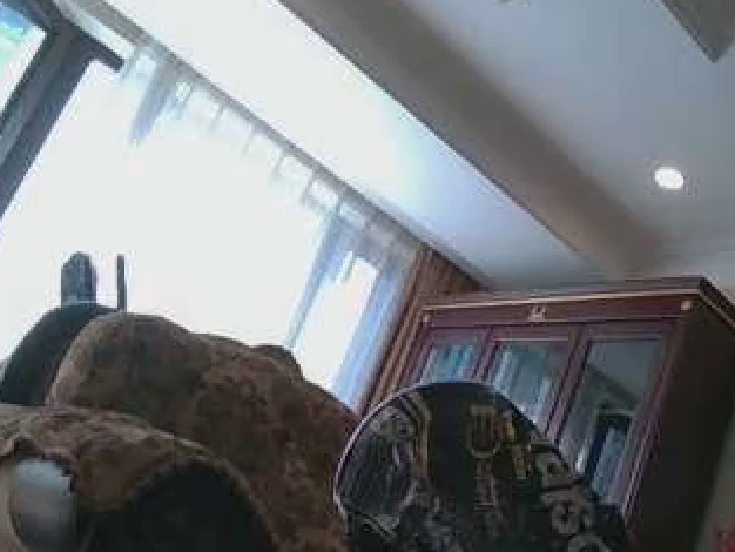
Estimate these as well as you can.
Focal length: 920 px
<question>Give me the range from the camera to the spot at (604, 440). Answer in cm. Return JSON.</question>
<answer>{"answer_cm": 323}</answer>
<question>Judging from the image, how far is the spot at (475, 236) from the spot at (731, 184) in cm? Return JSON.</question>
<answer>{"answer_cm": 115}</answer>
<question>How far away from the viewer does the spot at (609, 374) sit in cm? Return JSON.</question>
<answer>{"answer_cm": 336}</answer>
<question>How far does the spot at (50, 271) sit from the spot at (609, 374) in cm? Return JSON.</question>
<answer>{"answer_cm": 215}</answer>
